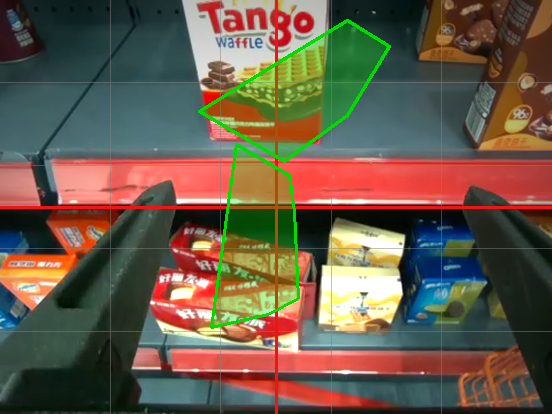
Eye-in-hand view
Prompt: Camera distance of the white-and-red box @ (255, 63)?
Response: Maybe 31.7 cm.

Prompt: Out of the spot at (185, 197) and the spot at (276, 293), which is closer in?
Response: The spot at (185, 197) is closest.

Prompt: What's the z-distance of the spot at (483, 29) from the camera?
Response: 44.1 cm or so.

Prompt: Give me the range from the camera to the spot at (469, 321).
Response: Approximately 67.1 cm.

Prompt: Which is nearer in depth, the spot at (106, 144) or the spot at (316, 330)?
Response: The spot at (106, 144) is closer to the camera.

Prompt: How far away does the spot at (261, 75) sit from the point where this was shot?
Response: Close to 32.3 cm.

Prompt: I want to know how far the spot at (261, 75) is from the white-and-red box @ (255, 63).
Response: I get 1.1 cm.

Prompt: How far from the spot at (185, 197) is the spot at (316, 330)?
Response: Around 39.3 cm, point to point.

